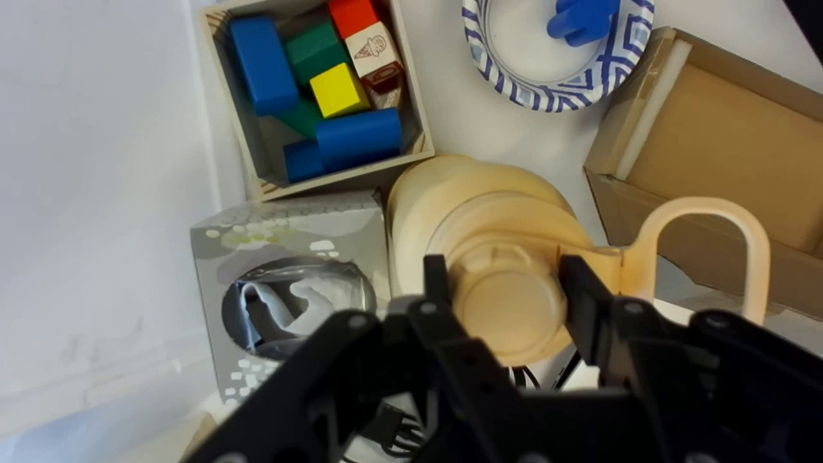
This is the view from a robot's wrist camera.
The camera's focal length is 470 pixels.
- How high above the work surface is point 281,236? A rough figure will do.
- about 138 mm
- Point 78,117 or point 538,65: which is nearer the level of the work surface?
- point 538,65
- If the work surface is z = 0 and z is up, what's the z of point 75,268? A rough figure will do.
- about 84 mm
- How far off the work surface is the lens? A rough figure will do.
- about 416 mm
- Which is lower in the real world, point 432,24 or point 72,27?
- point 432,24
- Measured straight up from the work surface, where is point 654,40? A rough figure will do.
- about 35 mm
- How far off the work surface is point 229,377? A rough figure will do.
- about 138 mm
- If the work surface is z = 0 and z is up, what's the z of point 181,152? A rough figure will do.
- about 31 mm
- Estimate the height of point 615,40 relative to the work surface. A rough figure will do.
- about 18 mm
